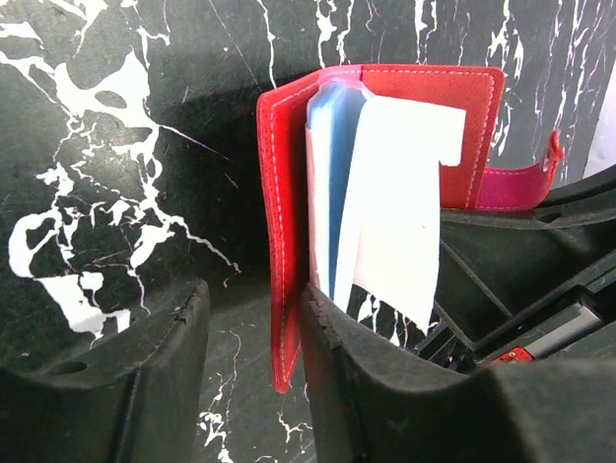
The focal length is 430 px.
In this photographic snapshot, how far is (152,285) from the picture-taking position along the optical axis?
0.154 meters

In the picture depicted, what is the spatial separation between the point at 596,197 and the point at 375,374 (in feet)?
0.509

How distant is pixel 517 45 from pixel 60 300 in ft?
1.020

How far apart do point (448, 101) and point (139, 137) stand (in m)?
0.126

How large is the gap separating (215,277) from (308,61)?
0.314 feet

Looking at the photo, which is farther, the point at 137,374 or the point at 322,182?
the point at 322,182

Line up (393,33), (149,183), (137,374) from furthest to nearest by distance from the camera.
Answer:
1. (393,33)
2. (149,183)
3. (137,374)

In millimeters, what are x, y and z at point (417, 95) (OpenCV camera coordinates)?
(45, -57, 184)

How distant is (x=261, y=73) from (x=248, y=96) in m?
0.010

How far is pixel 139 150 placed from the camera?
0.439 ft

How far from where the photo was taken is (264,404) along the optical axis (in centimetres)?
23.0

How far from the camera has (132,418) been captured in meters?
0.058

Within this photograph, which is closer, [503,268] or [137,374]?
[137,374]

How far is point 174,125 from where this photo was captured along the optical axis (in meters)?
0.140

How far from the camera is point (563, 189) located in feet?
0.675

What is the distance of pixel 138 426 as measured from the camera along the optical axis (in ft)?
0.200

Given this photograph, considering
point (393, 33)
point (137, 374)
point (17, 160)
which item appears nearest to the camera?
point (137, 374)

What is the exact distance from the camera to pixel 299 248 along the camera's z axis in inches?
5.64

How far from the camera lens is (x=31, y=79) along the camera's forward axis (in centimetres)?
10.6

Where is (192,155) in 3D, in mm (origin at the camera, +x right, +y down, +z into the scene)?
(-41, -27, 149)

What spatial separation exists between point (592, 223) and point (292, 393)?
0.167 metres

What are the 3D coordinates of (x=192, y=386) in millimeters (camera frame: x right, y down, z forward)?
(-31, 42, 112)

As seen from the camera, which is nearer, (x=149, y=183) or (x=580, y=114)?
(x=149, y=183)
